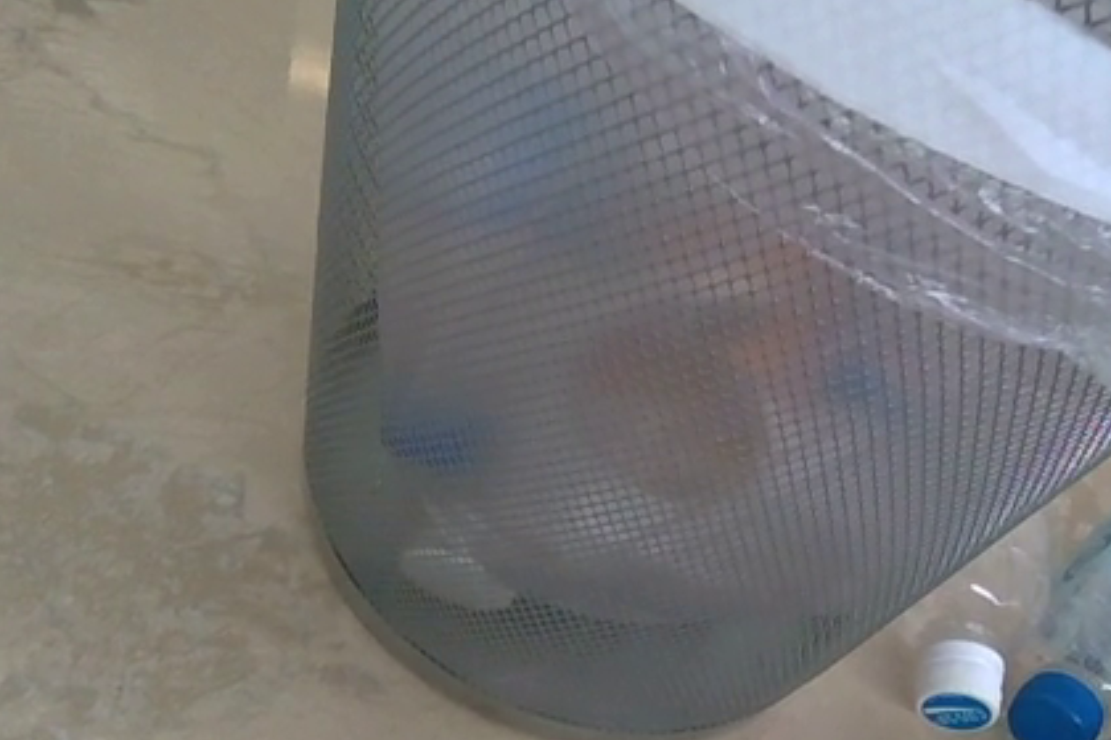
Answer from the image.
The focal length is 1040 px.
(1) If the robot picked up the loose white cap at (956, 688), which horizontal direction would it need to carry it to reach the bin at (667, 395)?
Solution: Left
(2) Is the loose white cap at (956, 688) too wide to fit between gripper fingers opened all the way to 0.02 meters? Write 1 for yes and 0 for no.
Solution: 1
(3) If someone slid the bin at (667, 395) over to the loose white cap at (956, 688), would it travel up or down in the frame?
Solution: Down
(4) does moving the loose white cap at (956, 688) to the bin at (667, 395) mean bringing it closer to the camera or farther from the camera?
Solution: Closer
